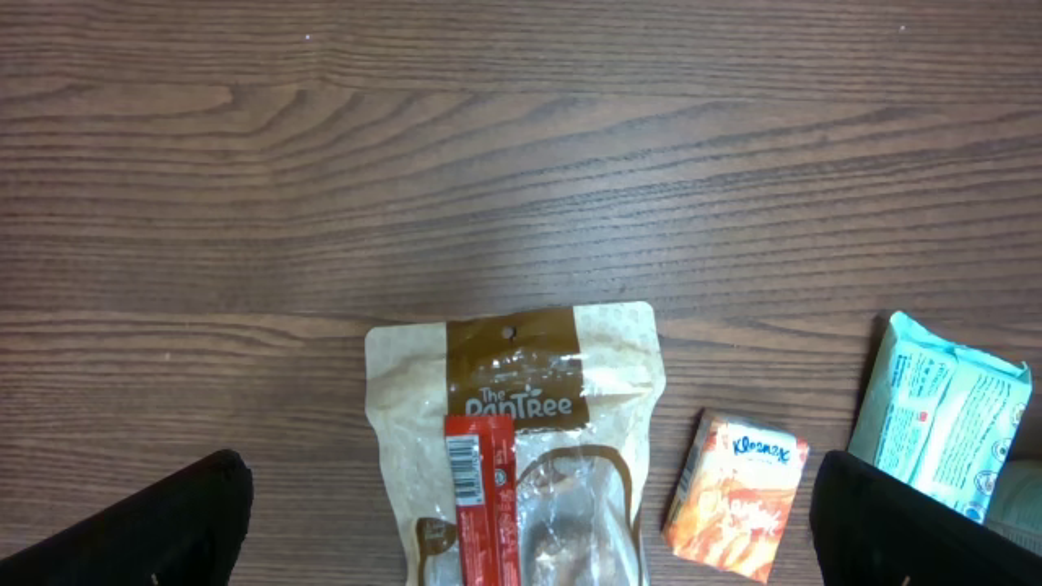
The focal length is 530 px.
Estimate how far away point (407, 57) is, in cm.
28.6
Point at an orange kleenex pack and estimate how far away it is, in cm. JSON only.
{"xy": [746, 458], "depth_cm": 26.4}
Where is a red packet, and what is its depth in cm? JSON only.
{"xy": [479, 437], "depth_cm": 25.4}
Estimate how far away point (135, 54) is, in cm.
28.2
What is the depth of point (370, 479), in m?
0.286
